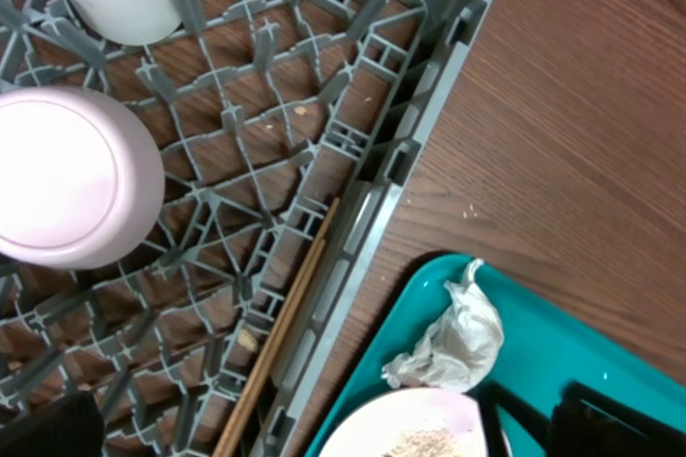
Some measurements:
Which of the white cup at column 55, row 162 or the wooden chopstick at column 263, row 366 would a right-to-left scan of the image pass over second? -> the white cup
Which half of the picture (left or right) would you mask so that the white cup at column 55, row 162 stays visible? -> right
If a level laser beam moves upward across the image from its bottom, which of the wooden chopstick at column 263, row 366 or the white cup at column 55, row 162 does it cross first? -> the wooden chopstick
